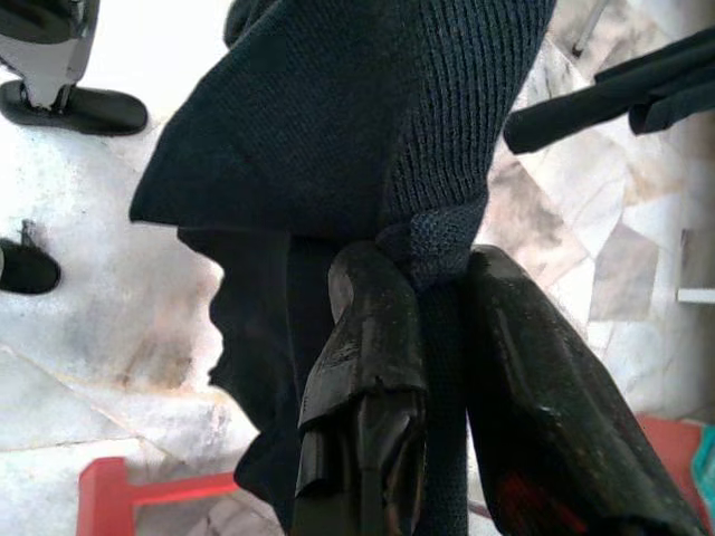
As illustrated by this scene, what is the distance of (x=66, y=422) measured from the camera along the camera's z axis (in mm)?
680

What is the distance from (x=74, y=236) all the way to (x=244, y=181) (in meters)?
0.676

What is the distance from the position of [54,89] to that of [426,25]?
1.955 ft

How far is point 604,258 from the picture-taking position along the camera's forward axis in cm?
115.5

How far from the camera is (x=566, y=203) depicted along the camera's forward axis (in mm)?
1103

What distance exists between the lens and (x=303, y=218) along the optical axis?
0.118 metres

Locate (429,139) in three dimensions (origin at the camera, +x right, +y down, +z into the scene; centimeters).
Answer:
(1.2, -2.1, 7.8)

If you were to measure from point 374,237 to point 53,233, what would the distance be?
0.718m

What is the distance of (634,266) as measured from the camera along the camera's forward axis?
3.943ft

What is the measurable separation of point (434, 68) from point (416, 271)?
0.033 m

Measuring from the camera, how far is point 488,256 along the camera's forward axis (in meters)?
0.081

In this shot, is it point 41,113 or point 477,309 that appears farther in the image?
point 41,113

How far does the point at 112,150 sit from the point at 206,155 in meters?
0.681

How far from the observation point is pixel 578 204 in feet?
3.671

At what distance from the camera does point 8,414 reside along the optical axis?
2.138 ft

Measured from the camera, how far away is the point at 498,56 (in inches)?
2.72

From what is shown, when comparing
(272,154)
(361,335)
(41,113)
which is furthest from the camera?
(41,113)

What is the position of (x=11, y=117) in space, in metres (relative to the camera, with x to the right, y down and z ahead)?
(-0.485, -0.202, 0.629)

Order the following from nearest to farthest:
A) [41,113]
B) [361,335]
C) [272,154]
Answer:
1. [361,335]
2. [272,154]
3. [41,113]

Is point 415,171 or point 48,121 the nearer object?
point 415,171

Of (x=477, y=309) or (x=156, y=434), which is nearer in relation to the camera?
(x=477, y=309)

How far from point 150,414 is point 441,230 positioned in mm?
780

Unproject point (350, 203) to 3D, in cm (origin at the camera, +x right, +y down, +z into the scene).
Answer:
(-0.2, -1.4, 10.5)
